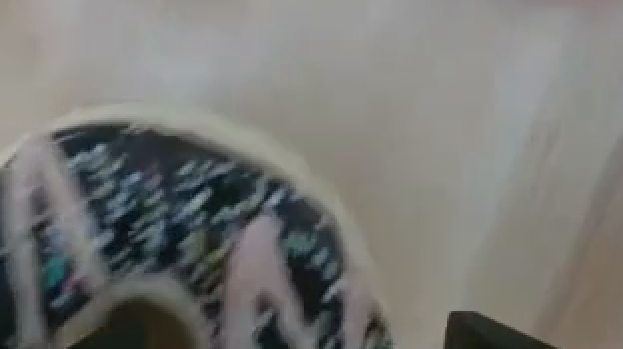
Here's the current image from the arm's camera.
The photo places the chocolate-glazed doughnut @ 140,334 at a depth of four inches.
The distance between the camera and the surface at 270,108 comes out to five inches.
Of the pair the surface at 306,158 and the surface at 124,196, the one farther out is the surface at 306,158.
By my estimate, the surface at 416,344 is five inches from the camera.
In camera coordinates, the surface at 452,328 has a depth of four inches.
